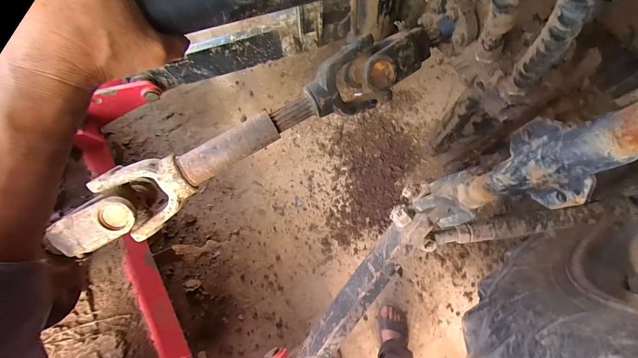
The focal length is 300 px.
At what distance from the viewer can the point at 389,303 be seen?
4.078 feet

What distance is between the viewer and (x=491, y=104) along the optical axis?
43.7cm

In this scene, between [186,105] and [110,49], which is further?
[186,105]

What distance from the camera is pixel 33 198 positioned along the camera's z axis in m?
0.183

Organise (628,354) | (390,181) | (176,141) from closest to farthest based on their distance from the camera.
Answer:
1. (628,354)
2. (390,181)
3. (176,141)

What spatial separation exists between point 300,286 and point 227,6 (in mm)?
1184

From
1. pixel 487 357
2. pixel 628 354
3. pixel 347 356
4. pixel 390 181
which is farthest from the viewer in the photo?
pixel 390 181

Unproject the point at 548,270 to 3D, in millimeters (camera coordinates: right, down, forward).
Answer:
(628, 250, 809)

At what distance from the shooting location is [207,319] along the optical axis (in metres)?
1.253

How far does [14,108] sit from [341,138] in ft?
4.274

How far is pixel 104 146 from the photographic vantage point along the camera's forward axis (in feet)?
2.885

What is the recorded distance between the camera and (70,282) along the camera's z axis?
23.97 inches

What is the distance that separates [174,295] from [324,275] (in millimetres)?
669

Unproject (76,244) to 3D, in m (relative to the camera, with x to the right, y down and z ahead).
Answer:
(-0.456, 0.123, 0.556)

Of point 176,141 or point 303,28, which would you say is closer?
point 303,28

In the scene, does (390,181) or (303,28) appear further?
(390,181)

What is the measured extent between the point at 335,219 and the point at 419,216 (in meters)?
0.652

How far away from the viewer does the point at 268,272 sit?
1306 mm

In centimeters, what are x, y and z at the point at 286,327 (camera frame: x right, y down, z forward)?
(-13.9, 62.9, 125.2)

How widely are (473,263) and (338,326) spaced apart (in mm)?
845

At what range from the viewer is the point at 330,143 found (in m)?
1.447

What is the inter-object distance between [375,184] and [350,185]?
11.2 cm

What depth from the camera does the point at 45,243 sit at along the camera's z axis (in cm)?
58.1
